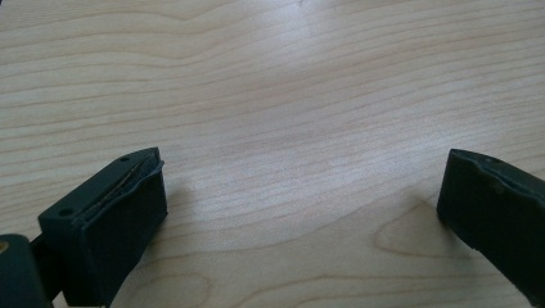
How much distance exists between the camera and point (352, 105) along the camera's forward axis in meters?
0.113

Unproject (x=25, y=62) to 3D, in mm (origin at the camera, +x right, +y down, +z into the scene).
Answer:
(-110, -41, 123)

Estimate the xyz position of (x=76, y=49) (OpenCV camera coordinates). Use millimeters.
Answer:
(-89, -48, 126)

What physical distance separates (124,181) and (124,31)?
0.097 meters

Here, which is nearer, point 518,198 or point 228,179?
point 518,198

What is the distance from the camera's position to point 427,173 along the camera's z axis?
0.102 metres

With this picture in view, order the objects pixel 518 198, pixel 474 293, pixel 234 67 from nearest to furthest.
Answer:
pixel 518 198 < pixel 474 293 < pixel 234 67

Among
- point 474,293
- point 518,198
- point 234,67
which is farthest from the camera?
point 234,67

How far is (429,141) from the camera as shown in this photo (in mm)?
107

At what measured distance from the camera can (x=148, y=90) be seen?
117 mm

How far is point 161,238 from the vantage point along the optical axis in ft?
0.307

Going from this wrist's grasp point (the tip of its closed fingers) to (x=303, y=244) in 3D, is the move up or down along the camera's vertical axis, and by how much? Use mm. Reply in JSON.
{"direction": "down", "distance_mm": 28}

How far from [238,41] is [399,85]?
0.240 ft

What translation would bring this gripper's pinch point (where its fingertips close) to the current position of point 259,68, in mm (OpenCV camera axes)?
(-16, -39, 9)

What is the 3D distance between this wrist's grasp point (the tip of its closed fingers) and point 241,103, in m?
0.032

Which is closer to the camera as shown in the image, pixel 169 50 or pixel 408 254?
pixel 408 254

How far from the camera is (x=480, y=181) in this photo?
0.069 metres

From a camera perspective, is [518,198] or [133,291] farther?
[133,291]

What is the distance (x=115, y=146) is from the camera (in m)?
0.107

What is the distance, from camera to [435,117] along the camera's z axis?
4.38 inches

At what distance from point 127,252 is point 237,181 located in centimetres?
4.3

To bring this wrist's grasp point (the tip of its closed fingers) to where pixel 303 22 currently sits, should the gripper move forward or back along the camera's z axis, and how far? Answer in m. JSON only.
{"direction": "forward", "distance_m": 0.020}

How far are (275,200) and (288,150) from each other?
20 mm

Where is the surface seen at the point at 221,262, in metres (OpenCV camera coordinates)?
(-0.017, 0.035, 0.091)

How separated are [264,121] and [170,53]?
5.5 cm

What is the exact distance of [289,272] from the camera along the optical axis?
0.293 feet

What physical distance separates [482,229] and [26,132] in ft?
0.520
